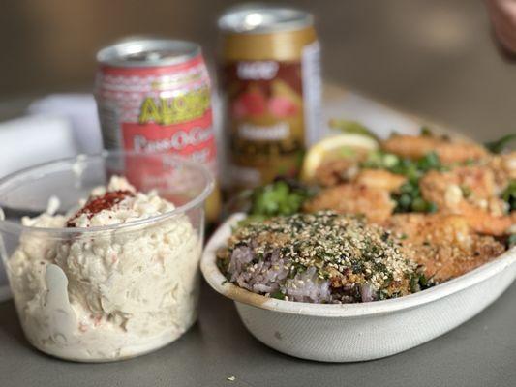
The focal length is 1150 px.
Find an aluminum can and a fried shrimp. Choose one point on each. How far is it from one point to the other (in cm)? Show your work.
Aluminum can: pixel (268, 90), depth ≈ 71.9 cm
Fried shrimp: pixel (443, 243), depth ≈ 61.2 cm
Gap in the image plane ≈ 13.0 cm
Depth gap = 71.9 − 61.2 = 10.7 cm
Total distance = √(gap in the image plane² + depth gap²) = √(13.0² + 10.7²) = 16.8 cm
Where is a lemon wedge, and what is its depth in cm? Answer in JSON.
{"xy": [334, 151], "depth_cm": 71.7}
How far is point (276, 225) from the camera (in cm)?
60.7
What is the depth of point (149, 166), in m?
0.652
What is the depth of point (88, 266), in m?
0.570
